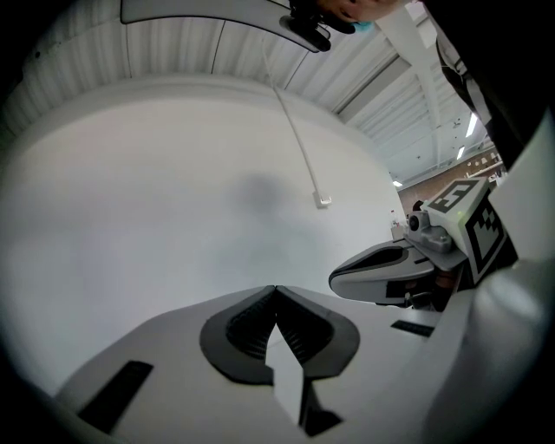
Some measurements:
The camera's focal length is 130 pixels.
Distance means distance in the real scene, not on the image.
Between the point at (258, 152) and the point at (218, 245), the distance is 47.1 centimetres.
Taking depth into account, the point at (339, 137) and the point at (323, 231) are 105.9 centimetres apart.
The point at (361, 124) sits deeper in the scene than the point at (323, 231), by 88.1 centimetres.
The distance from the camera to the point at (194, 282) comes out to 35.8 centimetres.
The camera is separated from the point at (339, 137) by 107.2 centimetres.
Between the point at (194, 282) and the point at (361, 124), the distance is 260.4 centimetres.
